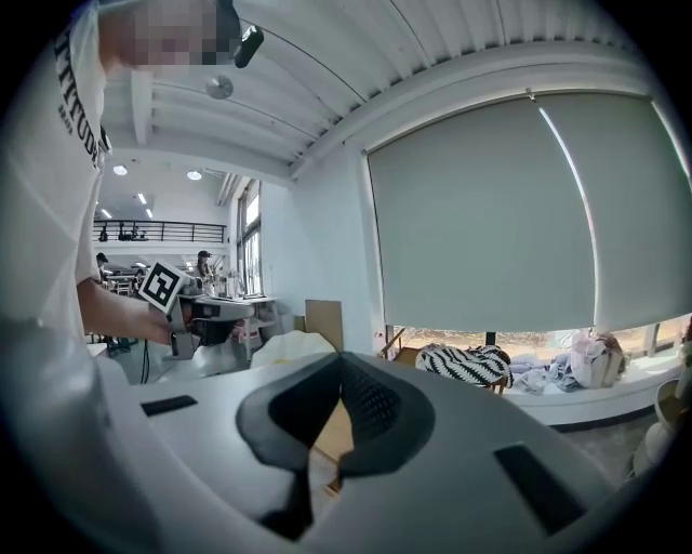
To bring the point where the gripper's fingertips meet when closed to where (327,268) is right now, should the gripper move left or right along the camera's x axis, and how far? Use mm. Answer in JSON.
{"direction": "left", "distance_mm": 183}

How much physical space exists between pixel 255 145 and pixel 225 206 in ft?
19.554

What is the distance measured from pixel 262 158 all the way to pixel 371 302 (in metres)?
2.239

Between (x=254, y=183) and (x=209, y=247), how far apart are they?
322.6 cm

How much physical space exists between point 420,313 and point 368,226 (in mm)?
890

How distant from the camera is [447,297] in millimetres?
1122

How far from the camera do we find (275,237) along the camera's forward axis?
2.564 metres

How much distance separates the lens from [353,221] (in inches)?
58.00

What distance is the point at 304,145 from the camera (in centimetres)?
171.5

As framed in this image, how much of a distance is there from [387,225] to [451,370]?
123.5cm

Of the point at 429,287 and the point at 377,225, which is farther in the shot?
the point at 377,225

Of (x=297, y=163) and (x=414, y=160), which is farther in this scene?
(x=297, y=163)

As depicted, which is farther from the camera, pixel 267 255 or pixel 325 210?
pixel 267 255

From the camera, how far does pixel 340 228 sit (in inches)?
62.58

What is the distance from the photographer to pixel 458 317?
3.470ft

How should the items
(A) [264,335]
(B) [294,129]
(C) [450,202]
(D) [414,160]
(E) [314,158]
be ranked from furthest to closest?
1. (A) [264,335]
2. (E) [314,158]
3. (B) [294,129]
4. (D) [414,160]
5. (C) [450,202]

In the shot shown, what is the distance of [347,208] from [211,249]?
6.569 m

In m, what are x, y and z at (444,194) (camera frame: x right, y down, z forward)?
(0.788, -0.621, 1.089)

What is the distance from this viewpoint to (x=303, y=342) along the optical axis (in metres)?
1.688

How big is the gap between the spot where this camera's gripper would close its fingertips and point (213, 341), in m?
0.286

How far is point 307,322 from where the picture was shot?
197.0 cm

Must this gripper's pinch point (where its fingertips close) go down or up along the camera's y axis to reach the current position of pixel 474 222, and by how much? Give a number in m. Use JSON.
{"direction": "up", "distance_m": 0.419}

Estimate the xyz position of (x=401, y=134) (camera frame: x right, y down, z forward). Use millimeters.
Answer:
(547, -1331, 1238)

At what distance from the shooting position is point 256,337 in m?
2.187

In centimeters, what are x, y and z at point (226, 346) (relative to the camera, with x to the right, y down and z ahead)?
(-188.2, 117.4, 212.6)

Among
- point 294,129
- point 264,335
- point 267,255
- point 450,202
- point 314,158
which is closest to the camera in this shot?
point 450,202

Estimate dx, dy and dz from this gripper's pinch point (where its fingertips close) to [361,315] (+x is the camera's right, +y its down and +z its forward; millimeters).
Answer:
(160, 332, 1338)
